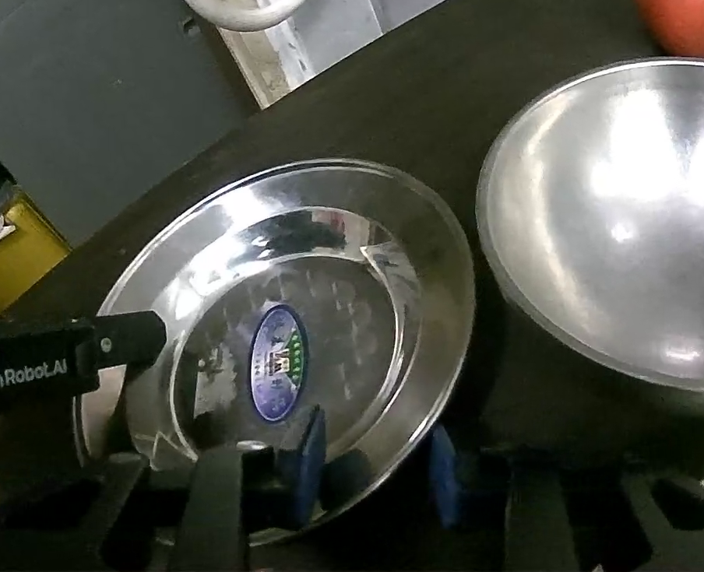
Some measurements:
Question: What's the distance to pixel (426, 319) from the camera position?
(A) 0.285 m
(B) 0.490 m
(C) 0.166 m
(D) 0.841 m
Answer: C

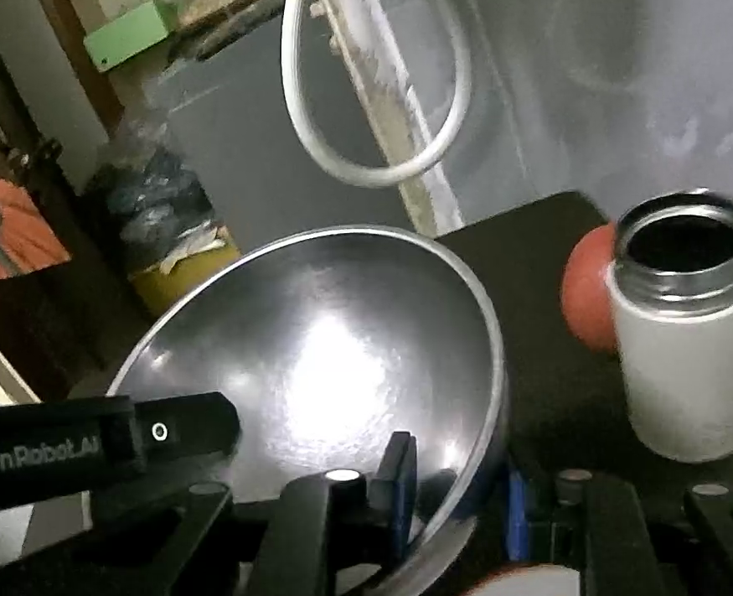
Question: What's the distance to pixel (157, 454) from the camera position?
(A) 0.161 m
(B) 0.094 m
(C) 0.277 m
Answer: A

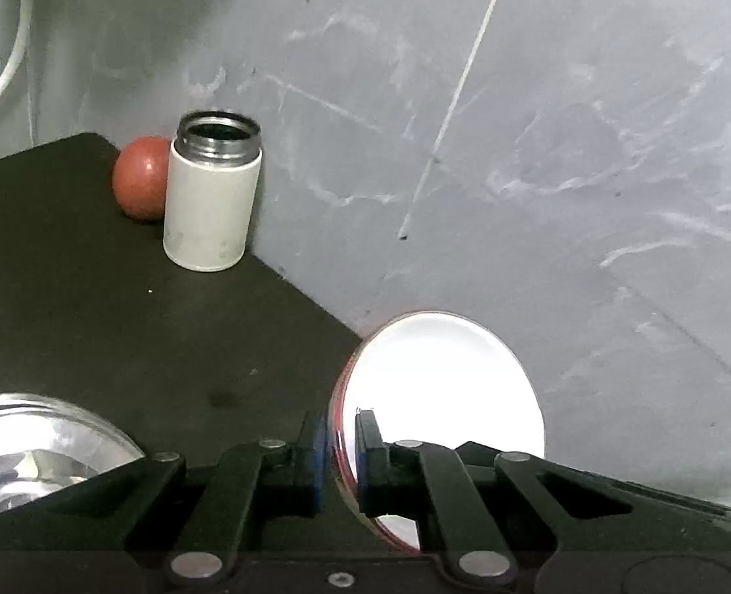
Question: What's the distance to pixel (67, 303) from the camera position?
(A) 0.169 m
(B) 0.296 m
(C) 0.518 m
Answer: B

